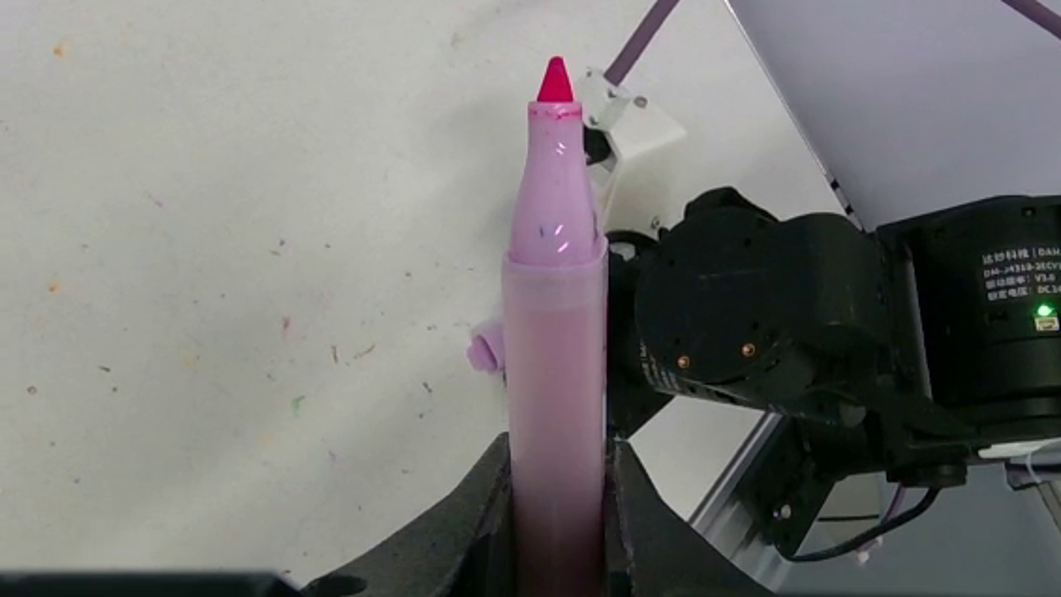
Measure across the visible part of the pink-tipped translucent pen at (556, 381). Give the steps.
Physical size ≈ 1.4 cm
Edges: (507, 381), (603, 381)
Size in pixels = 603 - 507 = 96 px
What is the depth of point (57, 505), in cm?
28.6
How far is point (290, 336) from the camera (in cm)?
35.7
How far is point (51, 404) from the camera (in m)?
0.292
